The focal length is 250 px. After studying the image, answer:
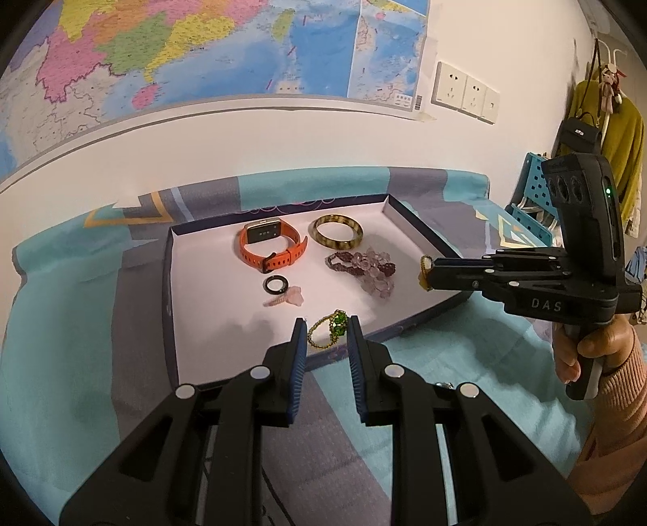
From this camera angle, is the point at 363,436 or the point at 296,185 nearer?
the point at 363,436

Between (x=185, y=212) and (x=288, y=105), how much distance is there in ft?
0.651

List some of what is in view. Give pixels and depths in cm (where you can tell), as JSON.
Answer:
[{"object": "green beaded ring", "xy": [330, 329]}, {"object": "purple bead bracelet", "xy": [366, 268]}, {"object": "amber bangle", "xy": [337, 231]}, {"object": "pink charm", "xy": [287, 297], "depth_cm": 22.0}, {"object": "shallow white-lined box", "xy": [210, 291], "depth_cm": 21.5}, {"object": "orange watch", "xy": [269, 246]}]

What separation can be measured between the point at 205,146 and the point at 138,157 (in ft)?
0.313

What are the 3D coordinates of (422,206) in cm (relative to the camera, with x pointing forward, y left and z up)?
(39.4, -16.5, 9.2)

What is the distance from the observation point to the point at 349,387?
0.170m

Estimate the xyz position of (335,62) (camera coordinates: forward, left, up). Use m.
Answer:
(0.263, -0.014, 0.274)

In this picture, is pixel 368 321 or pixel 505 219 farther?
pixel 505 219

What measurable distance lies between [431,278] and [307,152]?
262mm

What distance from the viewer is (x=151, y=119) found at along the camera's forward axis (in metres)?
0.211

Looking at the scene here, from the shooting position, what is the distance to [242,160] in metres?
0.306

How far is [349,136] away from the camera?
0.352 meters

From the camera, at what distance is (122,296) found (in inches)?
7.44

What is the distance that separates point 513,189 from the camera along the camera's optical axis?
70.3 centimetres

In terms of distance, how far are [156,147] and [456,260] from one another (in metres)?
0.353

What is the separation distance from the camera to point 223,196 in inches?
12.00

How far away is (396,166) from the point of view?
0.424 m

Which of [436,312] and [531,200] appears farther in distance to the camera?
[531,200]
